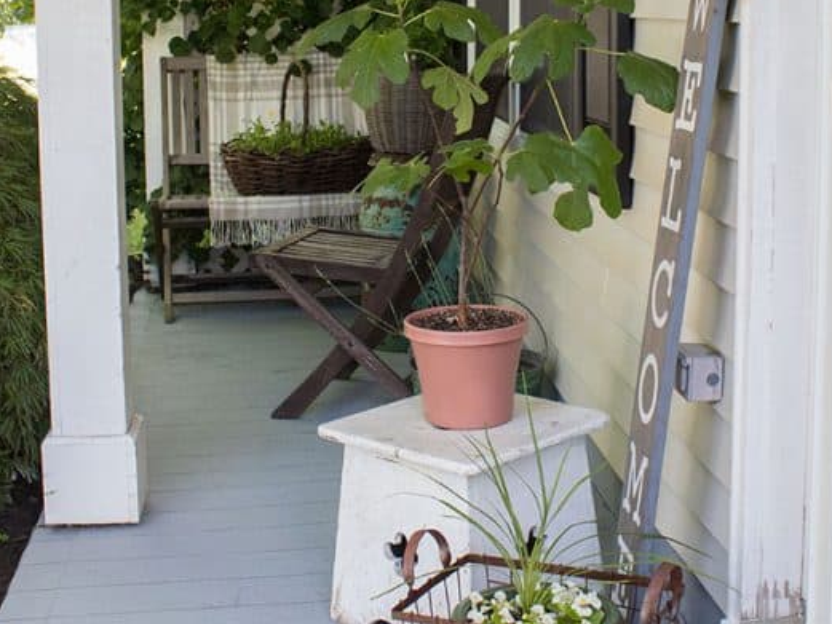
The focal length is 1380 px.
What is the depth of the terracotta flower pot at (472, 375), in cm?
249.4
